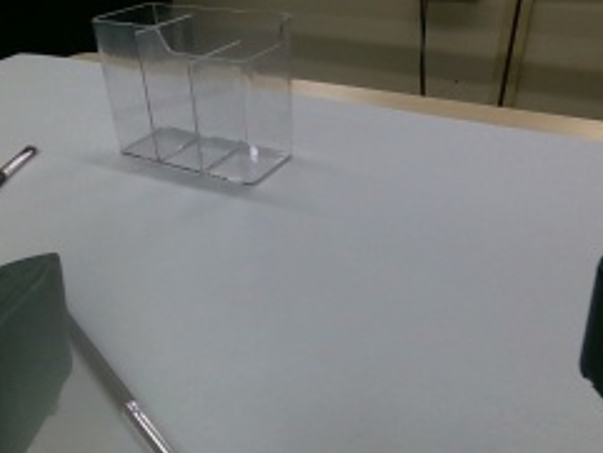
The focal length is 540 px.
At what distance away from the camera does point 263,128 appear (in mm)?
360

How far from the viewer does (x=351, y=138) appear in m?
0.430

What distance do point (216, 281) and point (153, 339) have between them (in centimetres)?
4.8

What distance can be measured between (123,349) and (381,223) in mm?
162

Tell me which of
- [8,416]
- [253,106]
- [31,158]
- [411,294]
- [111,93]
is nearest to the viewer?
[8,416]

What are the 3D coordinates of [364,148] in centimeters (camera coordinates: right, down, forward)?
(4.7, -5.8, 41.4)

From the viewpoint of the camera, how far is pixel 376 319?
25.4cm

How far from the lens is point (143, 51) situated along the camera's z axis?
0.354 metres

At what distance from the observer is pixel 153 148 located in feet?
1.291

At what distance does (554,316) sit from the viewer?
0.254 metres

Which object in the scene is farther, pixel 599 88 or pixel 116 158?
pixel 599 88

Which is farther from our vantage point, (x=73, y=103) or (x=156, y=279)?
(x=73, y=103)

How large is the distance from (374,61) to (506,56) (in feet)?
1.166

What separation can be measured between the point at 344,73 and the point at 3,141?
4.293 ft

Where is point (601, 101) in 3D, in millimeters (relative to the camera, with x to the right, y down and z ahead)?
(749, -312, 1392)

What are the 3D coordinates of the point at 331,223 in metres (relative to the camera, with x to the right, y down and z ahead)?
(0.018, -0.001, 0.325)

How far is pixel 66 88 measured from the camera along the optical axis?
55.8 cm

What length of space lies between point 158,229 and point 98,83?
0.317 m

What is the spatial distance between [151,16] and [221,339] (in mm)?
268

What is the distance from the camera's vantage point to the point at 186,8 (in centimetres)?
38.8

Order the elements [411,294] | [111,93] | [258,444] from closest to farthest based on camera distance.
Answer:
[258,444], [411,294], [111,93]

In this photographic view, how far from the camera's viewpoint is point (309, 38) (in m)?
1.636

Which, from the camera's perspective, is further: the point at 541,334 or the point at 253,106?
the point at 253,106
